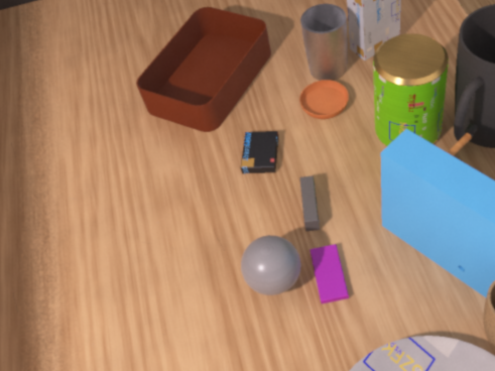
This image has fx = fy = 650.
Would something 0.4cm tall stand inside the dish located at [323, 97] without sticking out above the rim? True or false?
True

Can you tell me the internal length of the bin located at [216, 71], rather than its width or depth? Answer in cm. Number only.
15.4

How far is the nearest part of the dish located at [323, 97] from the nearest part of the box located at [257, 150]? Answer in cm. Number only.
4.2

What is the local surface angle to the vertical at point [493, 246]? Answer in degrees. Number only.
0

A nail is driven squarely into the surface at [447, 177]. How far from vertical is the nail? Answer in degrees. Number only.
0

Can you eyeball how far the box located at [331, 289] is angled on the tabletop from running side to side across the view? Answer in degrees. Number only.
83

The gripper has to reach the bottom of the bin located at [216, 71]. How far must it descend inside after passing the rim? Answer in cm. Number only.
4.2

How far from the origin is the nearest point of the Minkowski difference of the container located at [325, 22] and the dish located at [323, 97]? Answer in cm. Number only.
0.8

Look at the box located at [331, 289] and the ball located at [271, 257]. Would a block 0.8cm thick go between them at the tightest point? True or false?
True

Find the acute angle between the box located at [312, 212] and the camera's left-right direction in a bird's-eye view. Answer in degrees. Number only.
88

